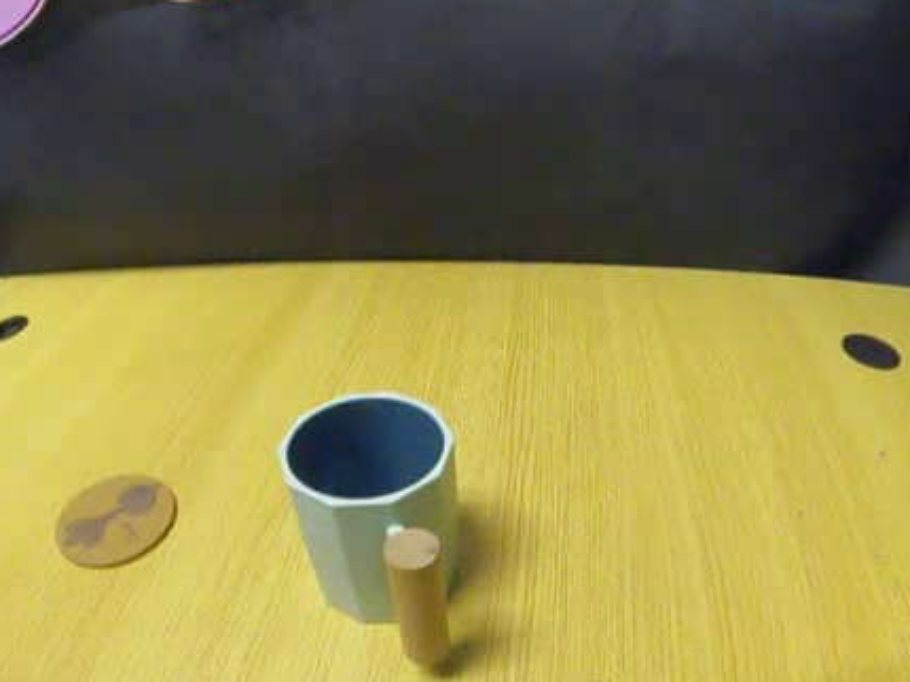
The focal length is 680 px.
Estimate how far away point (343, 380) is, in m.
0.519
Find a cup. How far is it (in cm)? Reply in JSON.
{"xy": [367, 450], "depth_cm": 35.3}
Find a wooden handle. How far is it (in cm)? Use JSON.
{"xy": [413, 545], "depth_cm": 25.1}
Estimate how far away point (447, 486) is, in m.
0.296
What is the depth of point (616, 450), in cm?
42.2
